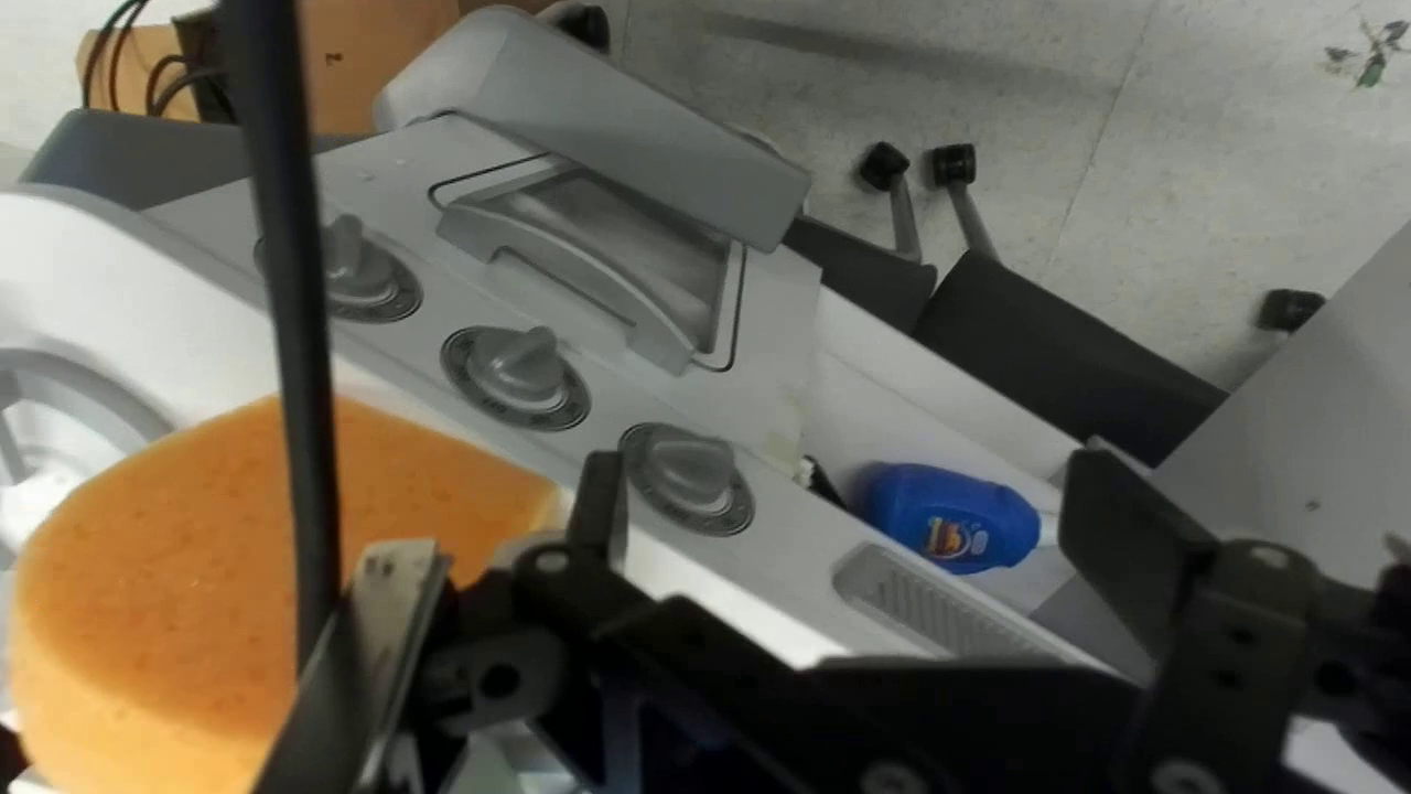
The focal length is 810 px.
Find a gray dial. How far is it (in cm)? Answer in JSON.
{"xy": [691, 474], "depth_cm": 30.1}
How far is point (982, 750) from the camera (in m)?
0.082
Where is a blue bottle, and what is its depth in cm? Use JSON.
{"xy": [938, 517], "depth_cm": 49.6}
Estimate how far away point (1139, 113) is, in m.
0.996
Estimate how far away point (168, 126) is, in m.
0.408
